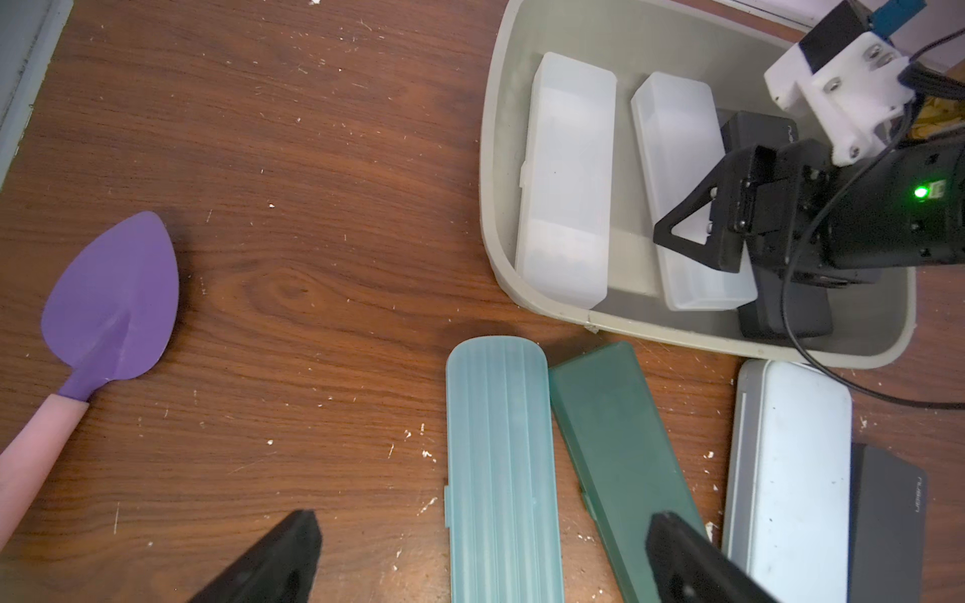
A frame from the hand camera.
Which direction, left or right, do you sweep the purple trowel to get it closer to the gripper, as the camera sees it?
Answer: Right.
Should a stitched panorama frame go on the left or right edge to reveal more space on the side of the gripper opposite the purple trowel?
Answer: Right.
